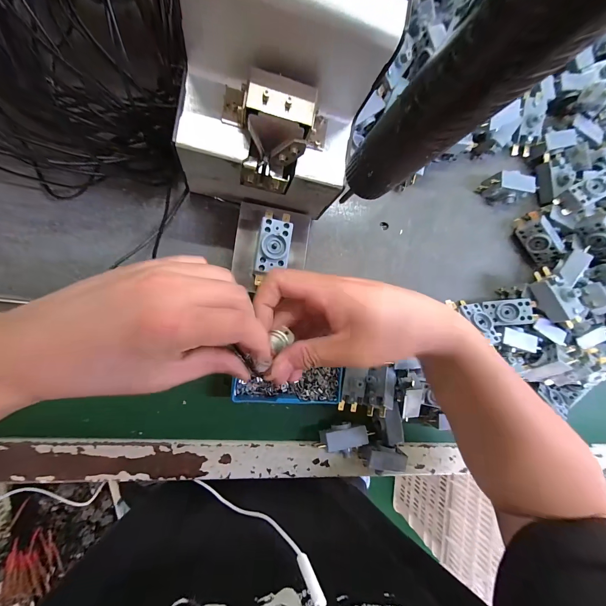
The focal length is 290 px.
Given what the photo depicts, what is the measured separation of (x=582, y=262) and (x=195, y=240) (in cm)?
40.7

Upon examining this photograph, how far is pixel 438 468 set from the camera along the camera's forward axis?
35.8 centimetres

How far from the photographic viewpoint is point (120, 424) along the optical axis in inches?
10.83

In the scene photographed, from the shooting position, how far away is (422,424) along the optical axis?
13.56 inches

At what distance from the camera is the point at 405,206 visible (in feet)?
1.07

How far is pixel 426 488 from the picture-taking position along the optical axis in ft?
3.07

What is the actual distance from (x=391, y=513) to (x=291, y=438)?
1.00m

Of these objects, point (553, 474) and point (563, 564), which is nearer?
point (563, 564)

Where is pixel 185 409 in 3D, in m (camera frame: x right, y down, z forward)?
(-0.121, 0.110, 0.290)

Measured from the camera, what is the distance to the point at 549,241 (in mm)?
335

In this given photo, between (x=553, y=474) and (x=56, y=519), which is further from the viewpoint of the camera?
(x=56, y=519)

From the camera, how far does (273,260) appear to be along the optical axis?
244 millimetres

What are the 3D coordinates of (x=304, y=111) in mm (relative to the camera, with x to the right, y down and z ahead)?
(1, -125, 191)

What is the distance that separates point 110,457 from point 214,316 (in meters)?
0.23

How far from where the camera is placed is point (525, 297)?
1.061 feet

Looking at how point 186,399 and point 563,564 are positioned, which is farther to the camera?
point 186,399

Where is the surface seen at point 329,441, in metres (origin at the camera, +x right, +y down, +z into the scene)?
(0.028, 0.146, 0.302)

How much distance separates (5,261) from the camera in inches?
9.15

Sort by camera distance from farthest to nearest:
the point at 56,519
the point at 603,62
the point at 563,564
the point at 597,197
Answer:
the point at 56,519
the point at 603,62
the point at 597,197
the point at 563,564

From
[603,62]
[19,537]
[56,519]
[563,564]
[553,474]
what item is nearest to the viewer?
[563,564]

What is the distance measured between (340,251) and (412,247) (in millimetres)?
86

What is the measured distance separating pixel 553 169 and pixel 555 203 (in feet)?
0.14

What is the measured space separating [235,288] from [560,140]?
1.415ft
